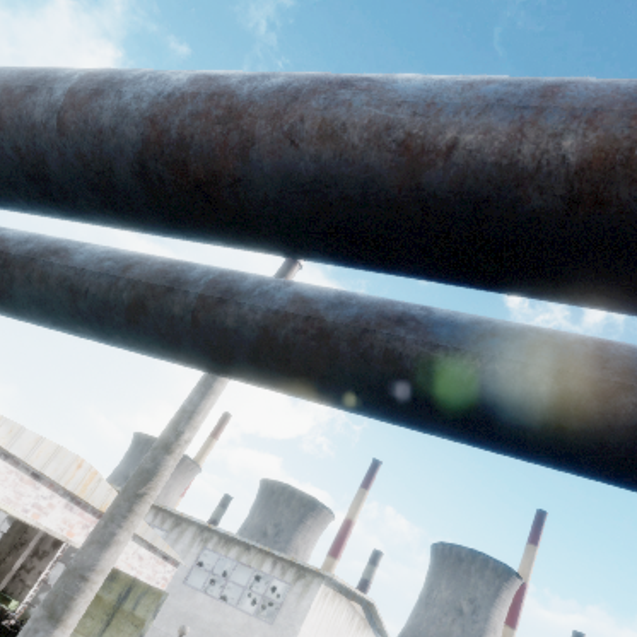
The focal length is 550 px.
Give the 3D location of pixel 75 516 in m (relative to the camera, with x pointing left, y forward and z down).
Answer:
(6.13, 14.02, 5.11)

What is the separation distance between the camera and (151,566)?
1663 centimetres

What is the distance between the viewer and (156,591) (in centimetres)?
1344

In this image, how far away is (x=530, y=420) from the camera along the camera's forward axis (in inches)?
80.2

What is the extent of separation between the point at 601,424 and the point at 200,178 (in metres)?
1.64

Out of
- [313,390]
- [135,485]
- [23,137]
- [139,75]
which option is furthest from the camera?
[135,485]

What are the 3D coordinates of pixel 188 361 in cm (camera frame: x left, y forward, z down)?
(68, 299, 25)

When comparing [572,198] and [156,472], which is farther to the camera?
[156,472]

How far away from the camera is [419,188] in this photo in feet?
4.87

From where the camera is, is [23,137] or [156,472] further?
[156,472]

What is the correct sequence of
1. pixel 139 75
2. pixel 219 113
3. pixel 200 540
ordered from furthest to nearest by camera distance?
pixel 200 540, pixel 139 75, pixel 219 113

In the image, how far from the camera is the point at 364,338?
7.91 feet

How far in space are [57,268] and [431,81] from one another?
8.46 feet

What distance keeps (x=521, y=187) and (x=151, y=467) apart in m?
6.03

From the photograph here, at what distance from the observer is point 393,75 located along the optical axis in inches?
66.6

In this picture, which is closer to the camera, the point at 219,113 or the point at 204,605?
the point at 219,113

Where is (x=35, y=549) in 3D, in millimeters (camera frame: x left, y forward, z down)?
(9965, 19439, 8243)

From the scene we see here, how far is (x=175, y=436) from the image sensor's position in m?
6.69

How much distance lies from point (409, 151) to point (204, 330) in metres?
1.64

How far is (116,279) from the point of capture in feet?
10.4

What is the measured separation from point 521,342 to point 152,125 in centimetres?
154

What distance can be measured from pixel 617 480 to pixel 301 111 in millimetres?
1731

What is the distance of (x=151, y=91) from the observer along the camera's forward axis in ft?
6.50
